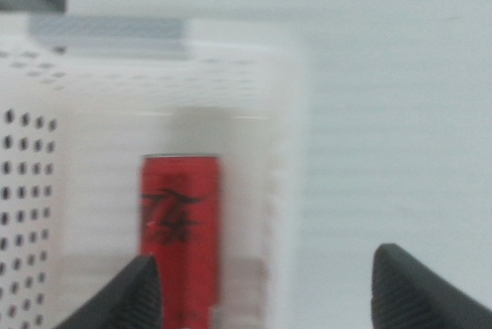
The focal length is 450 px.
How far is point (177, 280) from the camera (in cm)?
26.8
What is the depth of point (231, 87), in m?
0.280
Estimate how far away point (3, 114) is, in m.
0.272
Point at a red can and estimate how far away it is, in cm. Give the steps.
Position in the image: (181, 177)
Edges: (140, 250), (218, 251)
Size in the image = √((218 − 140)² + (251 − 250)²) = 78 px
Real size ≈ 4.7 cm
Depth = focal length × real size / size in the image = 450 × 4.7 / 78 = 27.1 cm
